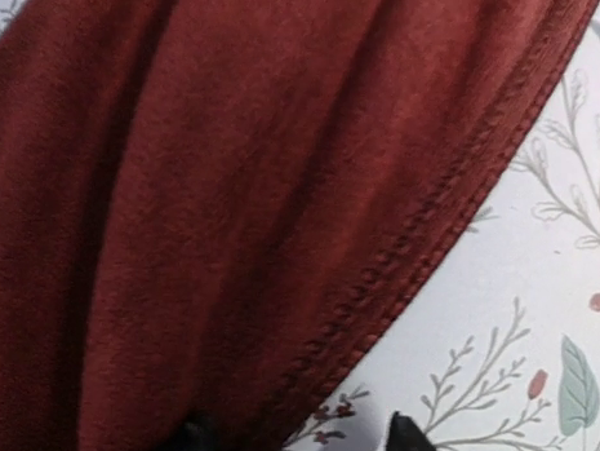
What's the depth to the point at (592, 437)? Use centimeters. around 10.6 centimeters
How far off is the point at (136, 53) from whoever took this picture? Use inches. around 3.8 inches
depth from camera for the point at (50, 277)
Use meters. around 0.092 meters
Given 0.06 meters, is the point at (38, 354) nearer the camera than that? nope
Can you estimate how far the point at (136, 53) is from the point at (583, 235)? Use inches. around 5.1 inches
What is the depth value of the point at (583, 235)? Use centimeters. around 10.8 centimeters
